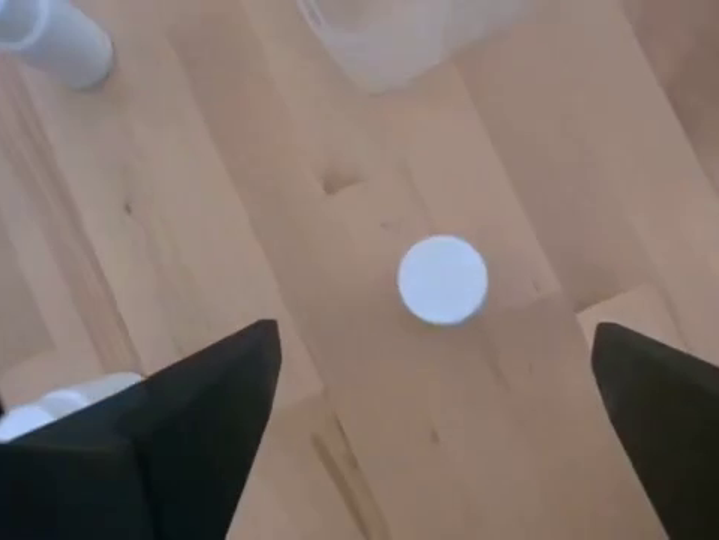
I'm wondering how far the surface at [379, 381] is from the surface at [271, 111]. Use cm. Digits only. 16.7
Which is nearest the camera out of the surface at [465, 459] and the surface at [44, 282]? surface at [465, 459]
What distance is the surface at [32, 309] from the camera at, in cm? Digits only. 30.9
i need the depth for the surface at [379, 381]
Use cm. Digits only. 27.2
